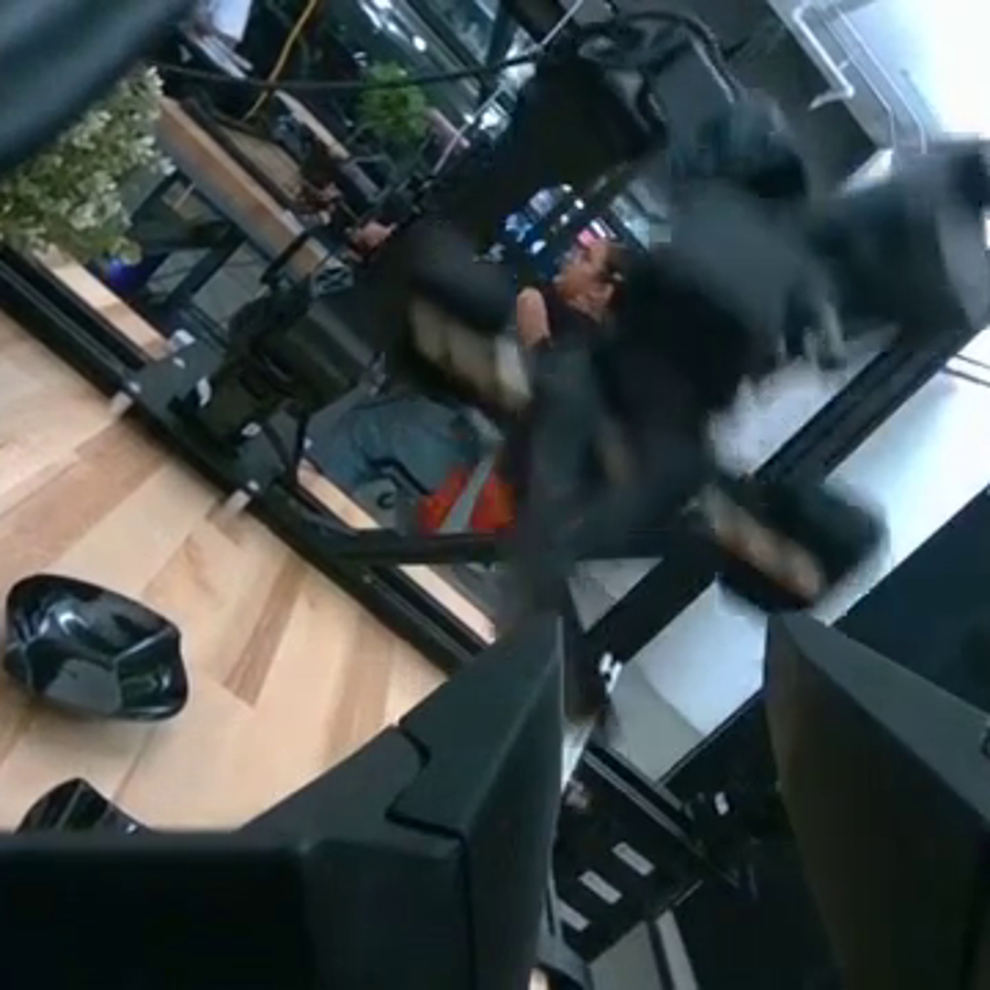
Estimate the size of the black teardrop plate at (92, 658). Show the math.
Real size ≈ 8.0 cm
Edges: (9, 633), (182, 667)
Apparent size = √((182 − 9)² + (667 − 633)²) = 176 px
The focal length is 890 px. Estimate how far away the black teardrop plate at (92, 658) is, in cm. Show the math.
Depth = focal length × real size ÷ apparent size = 890 × 8.0 ÷ 176 = 40.5 cm
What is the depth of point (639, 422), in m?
0.289
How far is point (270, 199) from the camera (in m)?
1.894
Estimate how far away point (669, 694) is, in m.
3.942
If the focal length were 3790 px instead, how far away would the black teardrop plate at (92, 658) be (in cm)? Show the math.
Depth = focal length × real size ÷ apparent size = 3790 × 8.0 ÷ 176 = 172.3 cm
